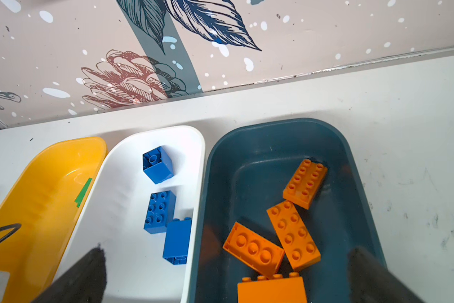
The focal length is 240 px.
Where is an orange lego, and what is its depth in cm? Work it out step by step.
Location: (260, 255)
Edge pixels: (228, 236), (279, 266)
Span in the image = sqrt((279 - 228)^2 + (266 - 236)^2) = 59 px
True span: about 6.4 cm
Distance from the camera = focal length * true span / span in the image = 240 * 6.4 / 59 = 26.0 cm
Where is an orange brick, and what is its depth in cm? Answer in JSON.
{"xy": [301, 189], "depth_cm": 28.9}
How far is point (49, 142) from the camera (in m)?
0.554
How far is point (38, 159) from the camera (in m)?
0.420
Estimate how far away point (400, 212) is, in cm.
26.6
